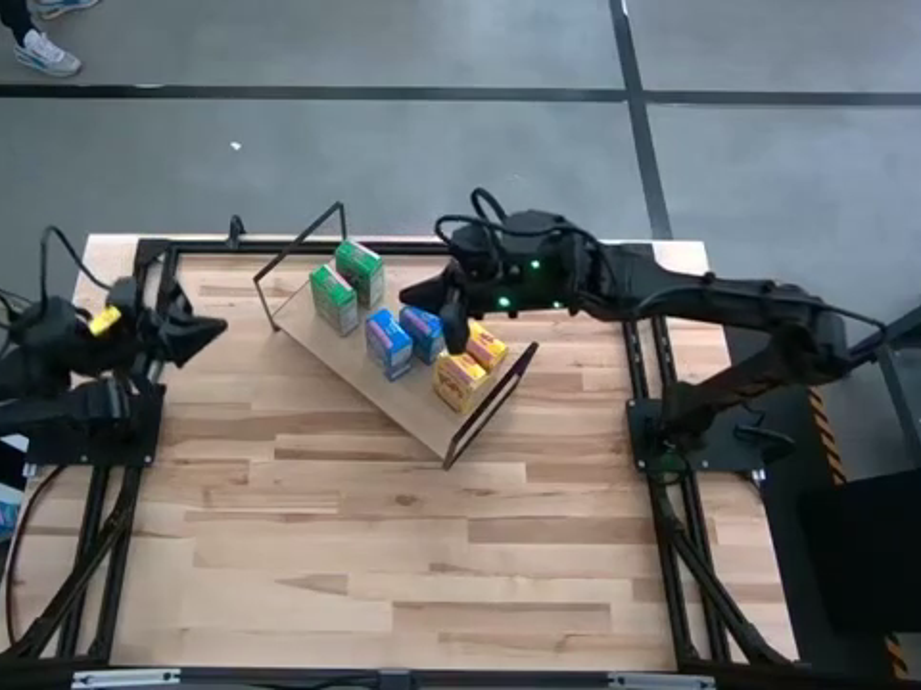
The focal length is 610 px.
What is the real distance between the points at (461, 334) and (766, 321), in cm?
32.0
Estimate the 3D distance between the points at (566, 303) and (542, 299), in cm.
2.9
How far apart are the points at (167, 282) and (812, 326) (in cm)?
77.9
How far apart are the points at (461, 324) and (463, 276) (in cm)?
9.2
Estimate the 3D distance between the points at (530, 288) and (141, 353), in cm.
45.3
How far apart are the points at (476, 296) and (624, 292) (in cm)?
16.1
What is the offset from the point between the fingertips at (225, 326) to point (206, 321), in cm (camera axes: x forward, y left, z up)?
0.1, 2.4, 0.7
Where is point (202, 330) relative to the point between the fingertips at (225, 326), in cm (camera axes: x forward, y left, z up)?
-1.1, 2.5, -0.5
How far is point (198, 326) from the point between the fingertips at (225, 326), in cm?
3.2
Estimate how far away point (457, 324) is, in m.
0.666
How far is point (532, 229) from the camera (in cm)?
62.9
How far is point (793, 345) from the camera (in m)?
0.656
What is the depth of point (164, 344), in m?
0.732
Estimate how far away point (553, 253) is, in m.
0.619
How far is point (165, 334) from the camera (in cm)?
73.6
